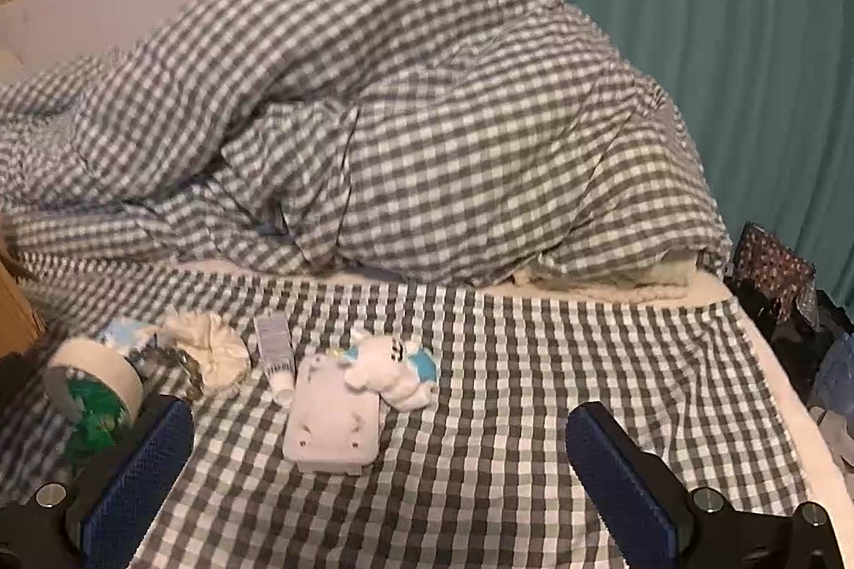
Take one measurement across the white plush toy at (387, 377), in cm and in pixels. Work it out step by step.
True size ≈ 4.5 cm
Endpoints: (383, 399), (395, 338)
Size in the image = √((395 − 383)² + (399 − 338)²) = 62 px
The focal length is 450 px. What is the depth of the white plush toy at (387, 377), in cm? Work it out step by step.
Distance from the camera = focal length × true size ÷ size in the image = 450 × 4.5 ÷ 62 = 32.7 cm
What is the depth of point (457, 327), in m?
0.396
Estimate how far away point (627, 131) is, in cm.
39.7
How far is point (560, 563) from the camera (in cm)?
21.2
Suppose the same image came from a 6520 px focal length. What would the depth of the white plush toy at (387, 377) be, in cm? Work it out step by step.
Distance from the camera = focal length × true size ÷ size in the image = 6520 × 4.5 ÷ 62 = 473.2 cm
